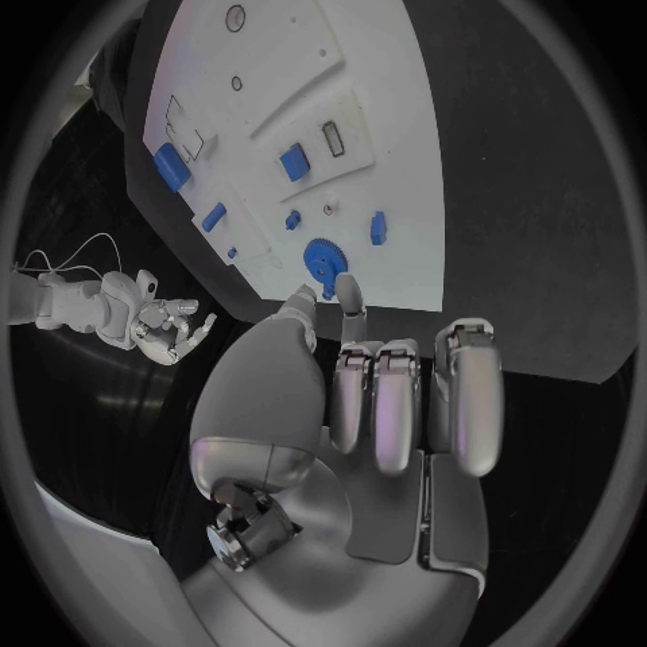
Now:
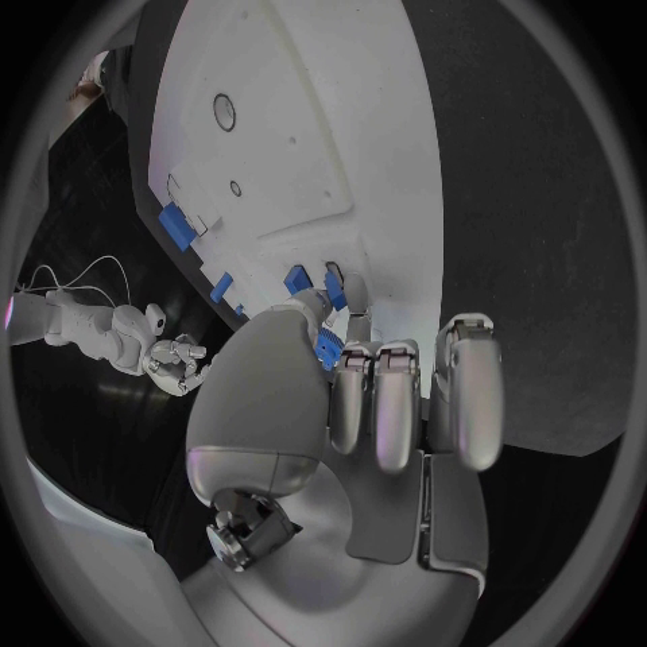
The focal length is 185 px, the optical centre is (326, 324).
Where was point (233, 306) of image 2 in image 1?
[224, 254]
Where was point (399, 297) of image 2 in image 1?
[397, 149]
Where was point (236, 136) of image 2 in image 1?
[243, 34]
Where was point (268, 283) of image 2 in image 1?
[263, 199]
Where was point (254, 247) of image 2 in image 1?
[249, 154]
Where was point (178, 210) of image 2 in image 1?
[172, 150]
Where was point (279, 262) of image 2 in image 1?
[275, 152]
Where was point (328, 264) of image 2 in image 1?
[325, 127]
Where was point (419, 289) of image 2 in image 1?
[415, 131]
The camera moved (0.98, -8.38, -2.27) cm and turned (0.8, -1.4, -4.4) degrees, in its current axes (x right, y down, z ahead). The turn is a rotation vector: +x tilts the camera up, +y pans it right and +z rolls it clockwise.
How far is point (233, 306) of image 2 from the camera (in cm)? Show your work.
Match in image 1: (224, 254)
Lens distortion: too large to triangulate
Depth by eye ≈ 34.2 cm
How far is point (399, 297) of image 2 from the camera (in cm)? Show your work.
Match in image 1: (397, 149)
Lens distortion: too large to triangulate
Depth by eye ≈ 13.3 cm
